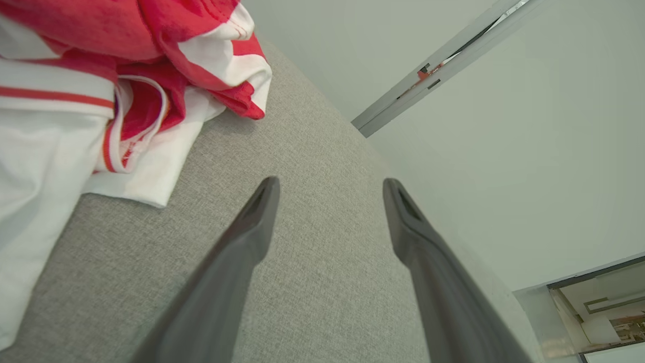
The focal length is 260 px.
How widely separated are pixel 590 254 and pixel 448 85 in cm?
87.6

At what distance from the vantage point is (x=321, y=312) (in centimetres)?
19.6

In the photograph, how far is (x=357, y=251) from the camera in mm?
256

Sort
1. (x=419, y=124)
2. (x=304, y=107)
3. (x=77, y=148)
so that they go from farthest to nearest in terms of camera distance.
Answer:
(x=419, y=124)
(x=304, y=107)
(x=77, y=148)

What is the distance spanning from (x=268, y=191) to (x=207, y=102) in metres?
0.137

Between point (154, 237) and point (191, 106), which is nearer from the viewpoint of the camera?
point (154, 237)

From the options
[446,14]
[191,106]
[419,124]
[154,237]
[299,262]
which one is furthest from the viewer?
[419,124]

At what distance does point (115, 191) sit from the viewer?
135 mm

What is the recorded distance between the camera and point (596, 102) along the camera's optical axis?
0.605 metres

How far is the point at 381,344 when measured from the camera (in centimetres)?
22.1

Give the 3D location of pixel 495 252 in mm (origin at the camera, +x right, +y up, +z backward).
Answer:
(658, -269, -972)

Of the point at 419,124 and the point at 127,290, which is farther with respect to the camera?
the point at 419,124

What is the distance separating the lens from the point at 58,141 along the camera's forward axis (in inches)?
4.02

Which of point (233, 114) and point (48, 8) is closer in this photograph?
point (48, 8)

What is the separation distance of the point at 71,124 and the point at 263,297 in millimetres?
139

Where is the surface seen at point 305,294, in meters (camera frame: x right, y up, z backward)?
(-0.013, -0.084, -0.193)

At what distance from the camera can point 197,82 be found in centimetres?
14.7

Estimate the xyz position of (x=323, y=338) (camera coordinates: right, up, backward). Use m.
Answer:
(0.001, -0.113, -0.188)

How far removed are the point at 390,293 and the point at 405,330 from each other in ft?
0.114

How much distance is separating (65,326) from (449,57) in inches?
29.73

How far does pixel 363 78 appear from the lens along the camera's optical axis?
67.7cm

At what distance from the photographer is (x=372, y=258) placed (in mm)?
265

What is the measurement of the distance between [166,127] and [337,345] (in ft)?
0.629
